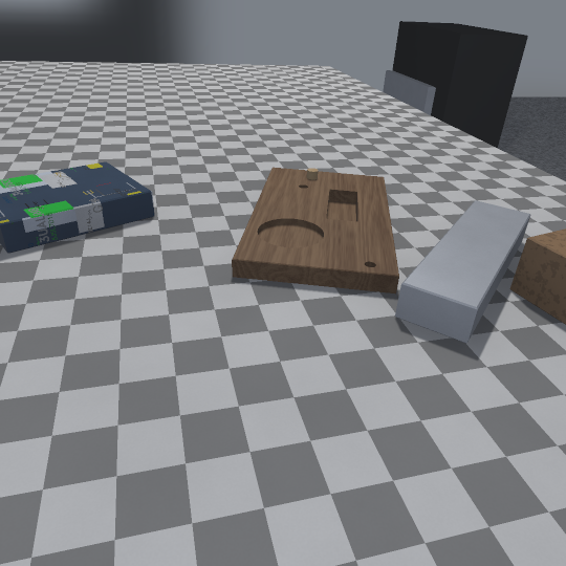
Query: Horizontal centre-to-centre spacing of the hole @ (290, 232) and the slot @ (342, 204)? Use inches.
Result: 2.4
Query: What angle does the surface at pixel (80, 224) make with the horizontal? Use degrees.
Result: 90
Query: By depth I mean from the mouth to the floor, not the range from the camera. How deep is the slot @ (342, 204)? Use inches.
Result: 0.4
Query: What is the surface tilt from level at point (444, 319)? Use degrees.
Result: 90
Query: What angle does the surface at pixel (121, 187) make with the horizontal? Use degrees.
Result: 0
